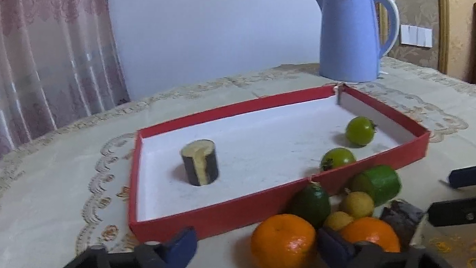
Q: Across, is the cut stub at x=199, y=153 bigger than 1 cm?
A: yes
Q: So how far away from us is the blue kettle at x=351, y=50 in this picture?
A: 51.2 cm
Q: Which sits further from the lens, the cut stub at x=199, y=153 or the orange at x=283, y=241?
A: the cut stub
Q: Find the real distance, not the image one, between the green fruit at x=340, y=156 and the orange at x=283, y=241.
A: 11.2 cm
